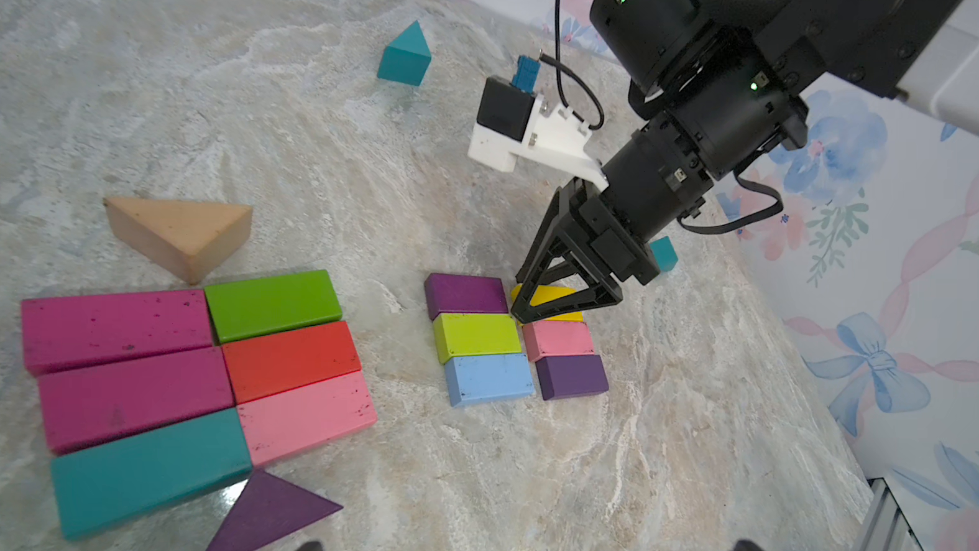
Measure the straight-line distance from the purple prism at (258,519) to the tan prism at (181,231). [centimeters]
13.2cm or so.
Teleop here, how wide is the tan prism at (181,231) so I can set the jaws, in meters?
0.035m
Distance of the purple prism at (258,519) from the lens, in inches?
About 6.9in from the camera.
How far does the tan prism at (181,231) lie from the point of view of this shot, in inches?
7.8in or so.
